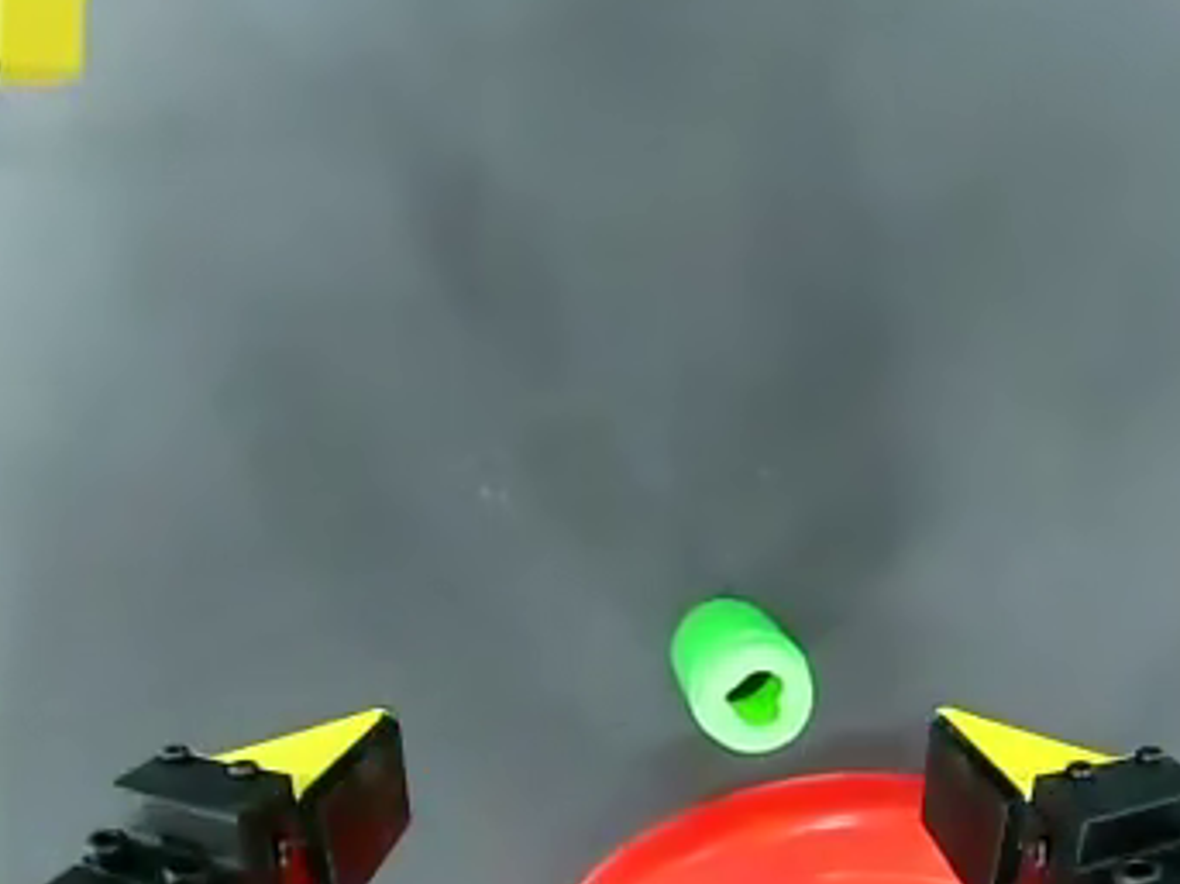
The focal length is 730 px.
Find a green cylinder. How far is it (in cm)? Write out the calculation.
Location: (737, 665)
Edge pixels: (690, 701), (798, 647)
Size in pixels = sqrt((798 - 690)**2 + (701 - 647)**2) = 121 px
True size ~ 2.3 cm
Distance = focal length * true size / size in pixels = 730 * 2.3 / 121 = 13.9 cm
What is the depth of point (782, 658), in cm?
13.4
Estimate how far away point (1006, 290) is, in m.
0.20
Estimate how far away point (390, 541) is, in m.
0.18
